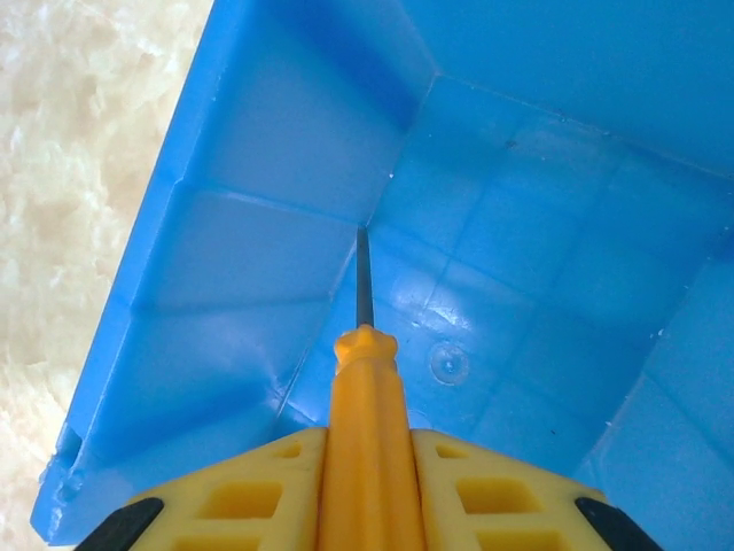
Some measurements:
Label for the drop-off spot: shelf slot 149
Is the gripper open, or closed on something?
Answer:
Closed on something
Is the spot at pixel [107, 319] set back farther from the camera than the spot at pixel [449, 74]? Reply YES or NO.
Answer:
NO
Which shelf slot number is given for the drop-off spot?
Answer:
Slot 149
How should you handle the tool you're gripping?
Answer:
Keep a firm hold on its handle and point the metal tip away from people.
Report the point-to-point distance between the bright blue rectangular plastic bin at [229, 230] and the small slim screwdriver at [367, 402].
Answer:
3 inches
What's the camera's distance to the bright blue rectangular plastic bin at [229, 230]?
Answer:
5 inches
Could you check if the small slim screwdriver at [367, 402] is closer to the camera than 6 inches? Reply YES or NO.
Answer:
YES
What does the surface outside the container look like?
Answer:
Cream, marble-patterned surface
